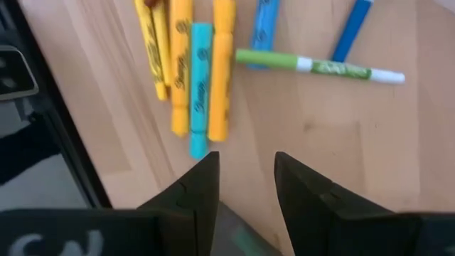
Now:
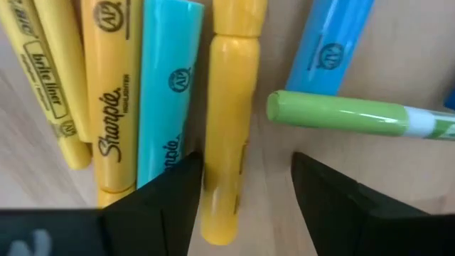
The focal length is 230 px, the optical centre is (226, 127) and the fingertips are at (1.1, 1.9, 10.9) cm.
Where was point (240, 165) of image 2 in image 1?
[227, 92]
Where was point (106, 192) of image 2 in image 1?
[179, 106]
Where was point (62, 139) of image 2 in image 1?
[158, 83]
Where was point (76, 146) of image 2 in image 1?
[163, 87]
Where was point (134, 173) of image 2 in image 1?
[189, 97]
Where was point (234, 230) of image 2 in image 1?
[225, 130]
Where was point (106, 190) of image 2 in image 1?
[178, 106]
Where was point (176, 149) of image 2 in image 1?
[205, 88]
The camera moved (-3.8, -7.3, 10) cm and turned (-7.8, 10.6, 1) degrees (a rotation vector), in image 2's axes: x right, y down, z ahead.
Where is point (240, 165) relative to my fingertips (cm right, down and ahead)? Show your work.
In image 1: (227, 92)
Lens distortion: small
Without the rotation = (227, 92) rotated by (7.8, -10.6, -1) degrees = (182, 58)
Disparity in y = 58 - 165 = -107 px
Pixels from centre = 58 - 127 = -69 px
Depth = (focal length * move down - pixels from centre * move ahead) / disparity = (230 * (-7.3) - (-69) * 10) / (-107) = (-1679 - (-690)) / (-107) = -989 / (-107) = 9.2 cm
Right of the camera = (x - centre x) * depth / focal length = (240 - 226) * 9.2 / 230 = 0.6 cm
Down from the camera = (y - centre y) * depth / focal length = (165 - 127) * 9.2 / 230 = 1.5 cm
From the fingertips = (right, down, depth) - fingertips = (0.6, 1.5, 9.2) - (1.1, 1.9, 10.9) = (-0.5, -0.4, -1.7) cm
Between the fingers? yes
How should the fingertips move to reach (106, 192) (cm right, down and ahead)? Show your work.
In image 1: (179, 106)
Lens distortion: small
Without the rotation = (179, 106) rotated by (7.8, -10.6, -1) degrees = (130, 73)
Disparity in y = 73 - 192 = -119 px
Pixels from centre = 73 - 127 = -54 px
Depth = (focal length * move down - pixels from centre * move ahead) / disparity = (230 * (-7.3) - (-54) * 10) / (-119) = (-1679 - (-540)) / (-119) = -1139 / (-119) = 9.6 cm
Right of the camera = (x - centre x) * depth / focal length = (106 - 226) * 9.6 / 230 = -5.0 cm
Down from the camera = (y - centre y) * depth / focal length = (192 - 127) * 9.6 / 230 = 2.7 cm
From the fingertips = (right, down, depth) - fingertips = (-5.0, 2.7, 9.6) - (1.1, 1.9, 10.9) = (-6.1, 0.8, -1.3) cm
Between the fingers? no
